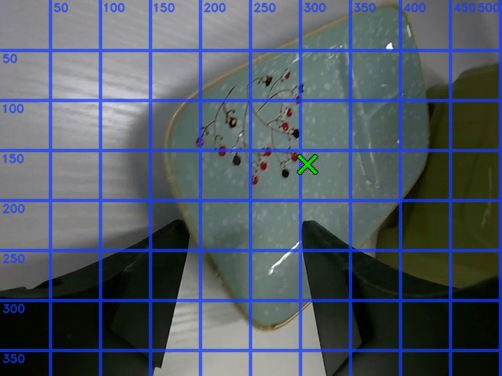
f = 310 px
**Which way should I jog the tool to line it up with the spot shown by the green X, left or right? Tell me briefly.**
Right, as far as I can tell.

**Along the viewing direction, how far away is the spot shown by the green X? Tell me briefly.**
18.5 centimeters or so.

